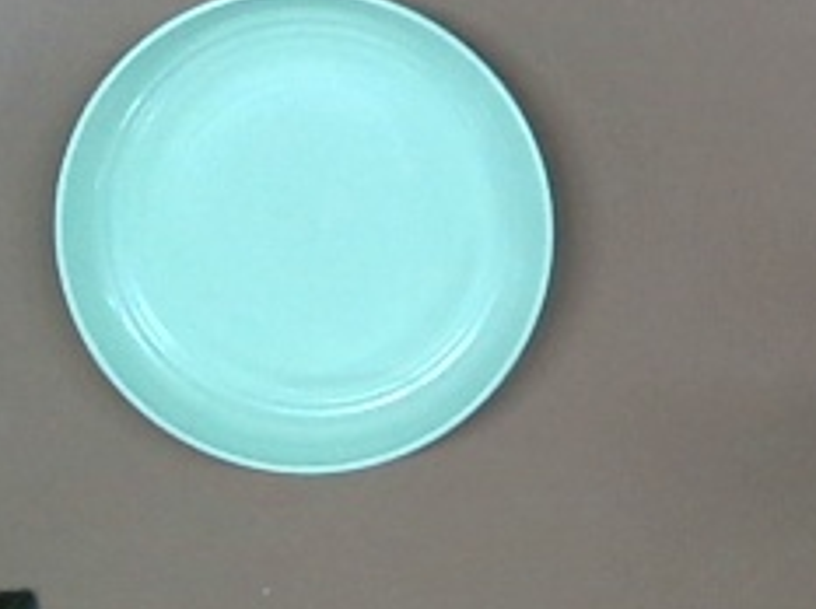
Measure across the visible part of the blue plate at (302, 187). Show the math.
Physical span: about 19.8 cm
Edges: (57, 229), (551, 229)
Span in the image = 551 - 57 = 494 px
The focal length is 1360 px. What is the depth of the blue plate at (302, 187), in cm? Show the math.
Depth = focal length * physical span / span in the image = 1360 * 19.8 / 494 = 54.5 cm
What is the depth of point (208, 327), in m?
0.565
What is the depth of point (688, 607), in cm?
59.1
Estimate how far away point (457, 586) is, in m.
0.588
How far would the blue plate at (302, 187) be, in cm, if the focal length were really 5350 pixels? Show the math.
Depth = focal length * physical span / span in the image = 5350 * 19.8 / 494 = 214.4 cm
